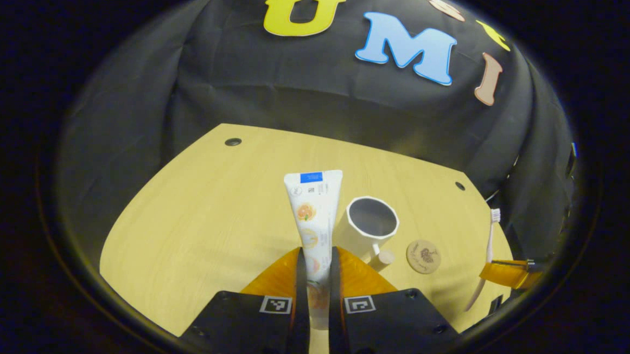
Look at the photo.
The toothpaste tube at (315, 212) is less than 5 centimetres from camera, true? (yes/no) no
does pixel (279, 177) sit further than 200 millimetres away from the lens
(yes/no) yes
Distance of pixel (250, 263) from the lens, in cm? Roughly 23 centimetres.
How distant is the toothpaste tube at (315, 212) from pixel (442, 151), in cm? Looks like 76 centimetres.
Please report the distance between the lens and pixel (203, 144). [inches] 20 inches from the camera.
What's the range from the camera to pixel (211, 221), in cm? I'd say 28 centimetres.
